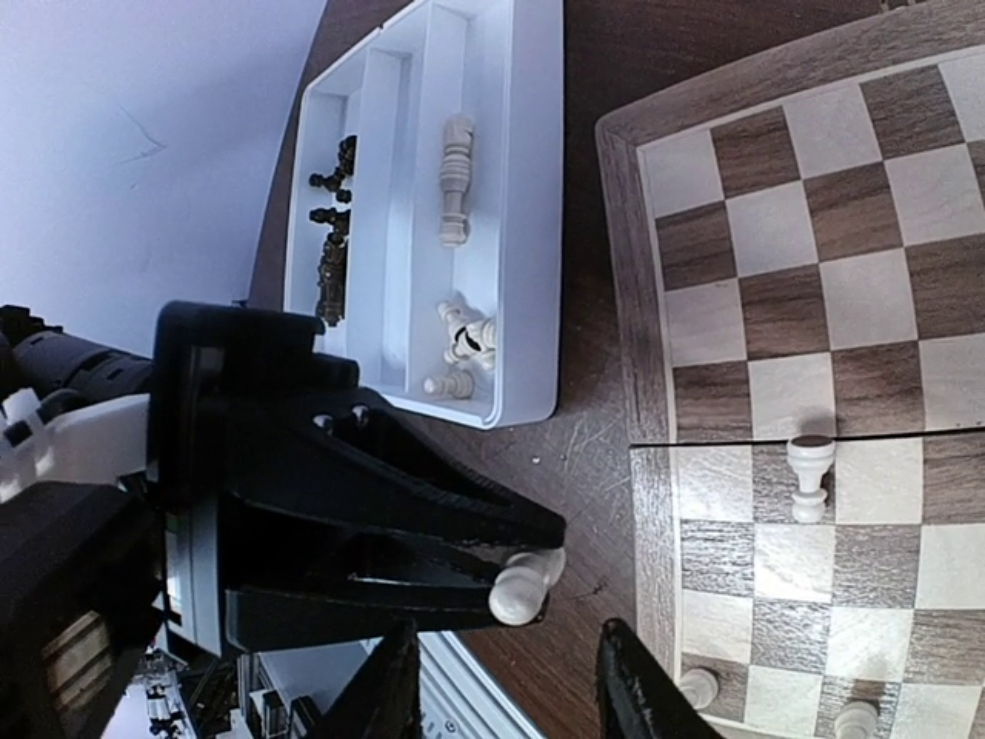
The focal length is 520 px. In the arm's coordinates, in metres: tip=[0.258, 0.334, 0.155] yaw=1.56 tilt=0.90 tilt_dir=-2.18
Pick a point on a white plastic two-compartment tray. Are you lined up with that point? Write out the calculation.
White plastic two-compartment tray: pixel (484, 60)
Going straight down, the gripper lands at: (737, 521)
Gap right in the picture ≈ -0.145 m
Gap up in the picture ≈ 0.258 m
Picture right, in the arm's axes = (cos(yaw), sin(yaw)) = (cos(1.56), sin(1.56)) = (0.011, 1.000)
Picture up, in the arm's axes = (-sin(yaw), cos(yaw)) = (-1.000, 0.011)
Move = gap right × picture right + gap up × picture up = -0.145 × (0.011, 1.000) + 0.258 × (-1.000, 0.011) = (-0.260, -0.142) m
New position = tip + move = (0.258, 0.334) + (-0.260, -0.142) = (-0.002, 0.192) m
Distance to move = √((-0.260)² + (-0.142)²) = 0.296 m
Lined up (within 0.02 m)? 0.296 ≥ 0.02, so no
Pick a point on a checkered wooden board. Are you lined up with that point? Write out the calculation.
Checkered wooden board: pixel (819, 214)
Going straight down, the gripper lands at: (737, 521)
Gap right in the picture ≈ 0.037 m
Gap up in the picture ≈ 0.105 m
Picture right, in the arm's axes = (cos(yaw), sin(yaw)) = (cos(1.56), sin(1.56)) = (0.011, 1.000)
Picture up, in the arm's axes = (-sin(yaw), cos(yaw)) = (-1.000, 0.011)
Move = gap right × picture right + gap up × picture up = 0.037 × (0.011, 1.000) + 0.105 × (-1.000, 0.011) = (-0.105, 0.038) m
New position = tip + move = (0.258, 0.334) + (-0.105, 0.038) = (0.153, 0.372) m
Distance to move = √((-0.105)² + 0.038²) = 0.112 m
Lined up (within 0.02 m)? 0.112 ≥ 0.02, so no
